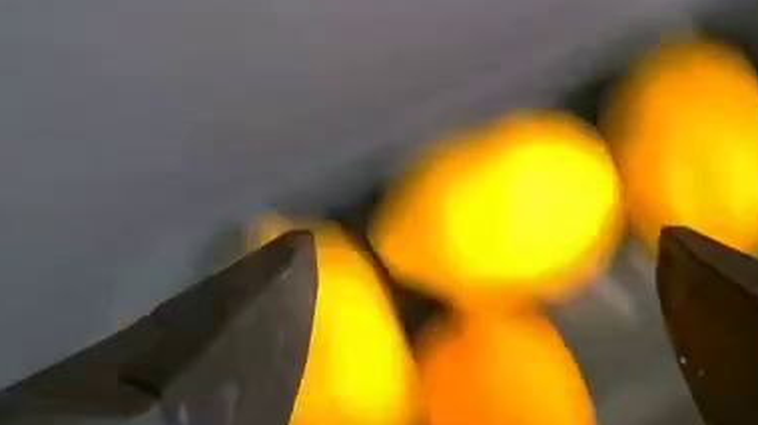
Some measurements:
Depth of the lemons at (495, 206) from the viewer? -> 6.6in
